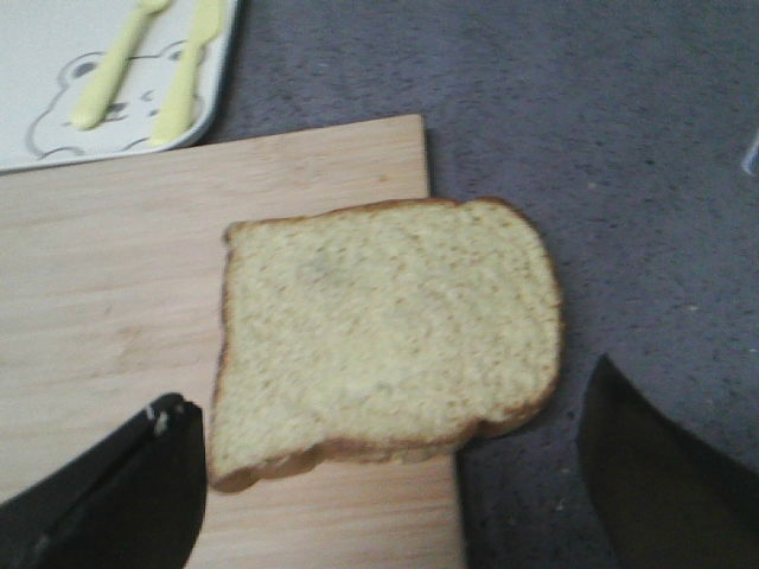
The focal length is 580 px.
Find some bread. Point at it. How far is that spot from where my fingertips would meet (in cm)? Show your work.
Where the fingertips would meet: pixel (390, 431), depth: about 11.7 cm
Bread: pixel (394, 326), depth: about 23.8 cm
Ahead = object depth - fingertip depth = 23.8 - 11.7 = 12.1 cm
Right of the fingertips: about 0.5 cm
Down from the fingertips: about -0.9 cm
Distance = sqrt(ahead^2 + right^2 + down^2) = sqrt(12.1^2 + 0.5^2 + (-0.9)^2) = 12.1 cm
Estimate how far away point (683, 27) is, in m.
0.344
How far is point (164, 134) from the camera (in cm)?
34.7
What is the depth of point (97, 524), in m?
0.079
